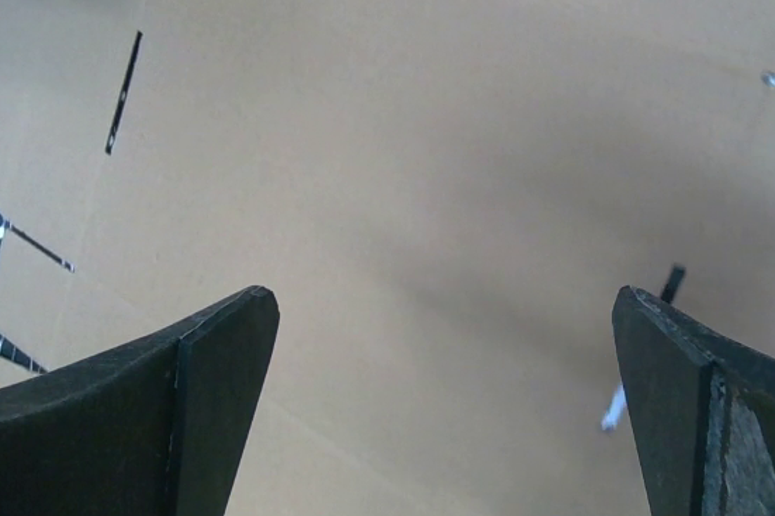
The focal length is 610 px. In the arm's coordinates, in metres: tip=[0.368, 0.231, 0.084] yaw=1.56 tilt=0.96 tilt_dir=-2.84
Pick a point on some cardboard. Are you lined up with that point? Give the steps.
Cardboard: pixel (456, 124)
Spot straight below the gripper: (524, 284)
Gap right in the image ≈ -0.025 m
Gap up in the image ≈ 0.057 m
Image right, in the arm's axes = (cos(yaw), sin(yaw)) = (cos(1.56), sin(1.56)) = (0.011, 1.000)
Image up, in the arm's axes = (-sin(yaw), cos(yaw)) = (-1.000, 0.011)
Move = gap right × image right + gap up × image up = -0.025 × (0.011, 1.000) + 0.057 × (-1.000, 0.011) = (-0.057, -0.024) m
New position = tip + move = (0.368, 0.231) + (-0.057, -0.024) = (0.311, 0.207) m
Length of the move = √((-0.057)² + (-0.024)²) = 0.062 m
Lined up (within 0.02 m)? 0.062 ≥ 0.02, so no
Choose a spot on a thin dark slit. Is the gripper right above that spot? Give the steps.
Thin dark slit: pixel (125, 89)
Spot straight below the gripper: (524, 284)
Gap right in the image ≈ -0.193 m
Gap up in the image ≈ 0.087 m
Image right, in the arm's axes = (cos(yaw), sin(yaw)) = (cos(1.56), sin(1.56)) = (0.011, 1.000)
Image up, in the arm's axes = (-sin(yaw), cos(yaw)) = (-1.000, 0.011)
Move = gap right × image right + gap up × image up = -0.193 × (0.011, 1.000) + 0.087 × (-1.000, 0.011) = (-0.089, -0.192) m
New position = tip + move = (0.368, 0.231) + (-0.089, -0.192) = (0.279, 0.039) m
Length of the move = √((-0.089)² + (-0.192)²) = 0.212 m
Lined up (within 0.02 m)? 0.212 ≥ 0.02, so no
